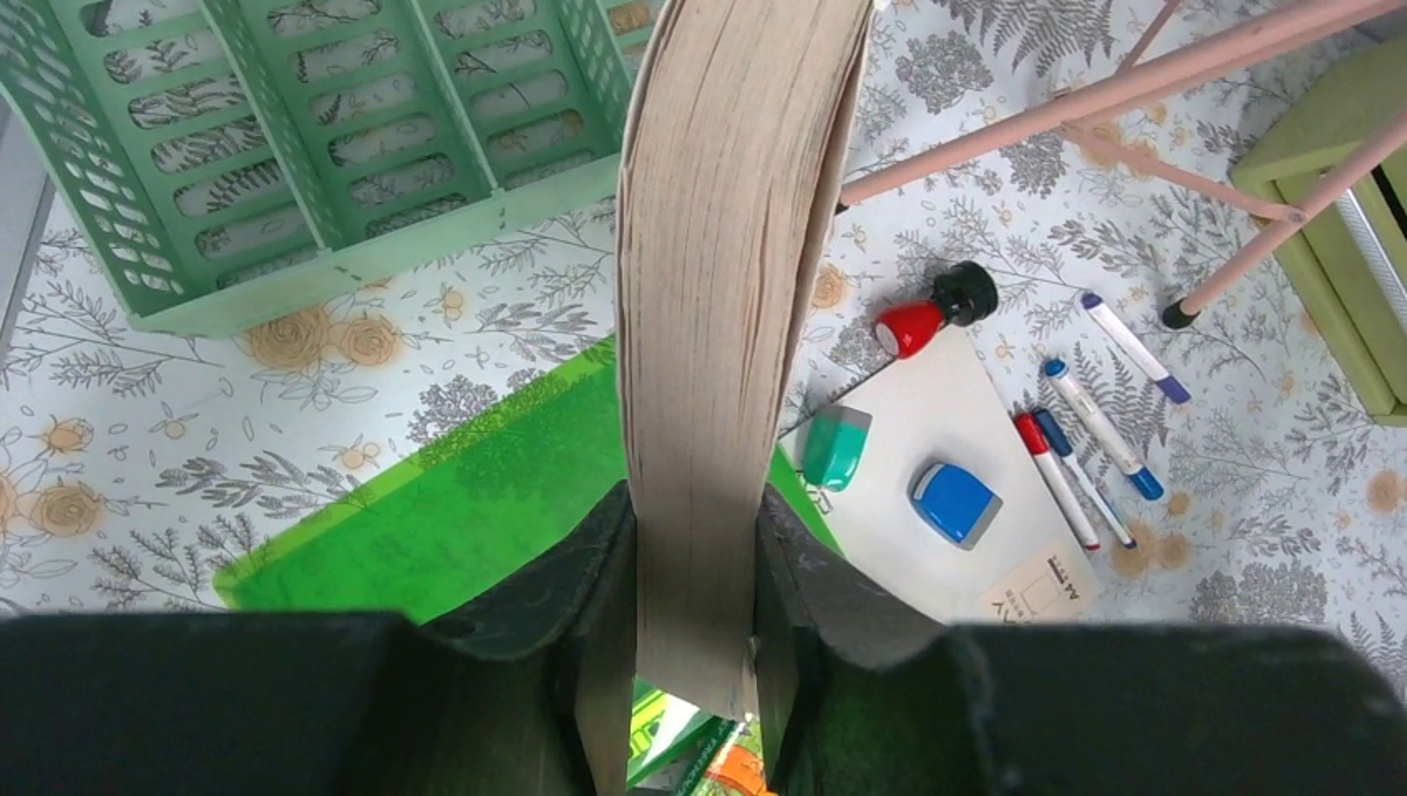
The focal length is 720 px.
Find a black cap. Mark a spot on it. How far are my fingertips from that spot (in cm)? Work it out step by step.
Where the fingertips would meet: at (696, 495), depth ≈ 14.9 cm
Black cap: at (964, 289), depth ≈ 46.4 cm
Forward = object depth − fingertip depth = 46.4 − 14.9 = 31.5 cm
Right of the fingertips ≈ 17.0 cm
Down from the fingertips ≈ -9.5 cm
Total distance = √(forward² + right² + down²) = √(31.5² + 17.0² + (-9.5)²) = 37.0 cm
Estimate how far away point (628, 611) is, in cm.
10.7
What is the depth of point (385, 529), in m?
0.408
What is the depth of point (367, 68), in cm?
39.0
